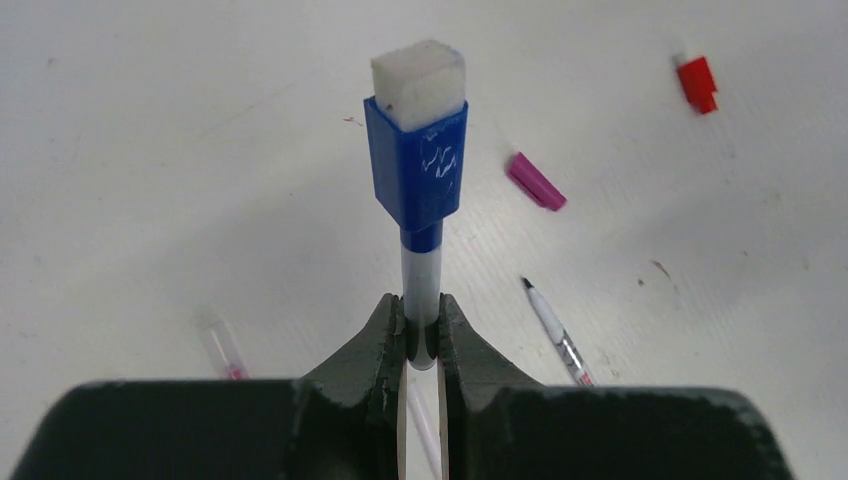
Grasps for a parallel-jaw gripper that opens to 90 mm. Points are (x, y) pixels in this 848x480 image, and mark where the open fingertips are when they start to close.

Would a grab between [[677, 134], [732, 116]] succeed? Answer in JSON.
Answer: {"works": false, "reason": "slips"}

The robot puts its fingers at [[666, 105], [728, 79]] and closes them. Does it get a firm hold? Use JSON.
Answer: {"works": true}

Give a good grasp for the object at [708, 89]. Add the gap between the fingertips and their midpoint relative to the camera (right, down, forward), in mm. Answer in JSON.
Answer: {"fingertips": [[672, 99], [720, 78]], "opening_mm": 34, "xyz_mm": [168, -97, 270]}

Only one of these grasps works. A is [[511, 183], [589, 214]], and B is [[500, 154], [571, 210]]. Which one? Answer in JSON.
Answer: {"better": "B", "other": "finger_hits_object"}

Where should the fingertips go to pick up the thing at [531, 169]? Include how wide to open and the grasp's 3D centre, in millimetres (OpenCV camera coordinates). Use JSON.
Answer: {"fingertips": [[485, 129], [583, 237]], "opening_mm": 90, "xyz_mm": [65, -37, 267]}

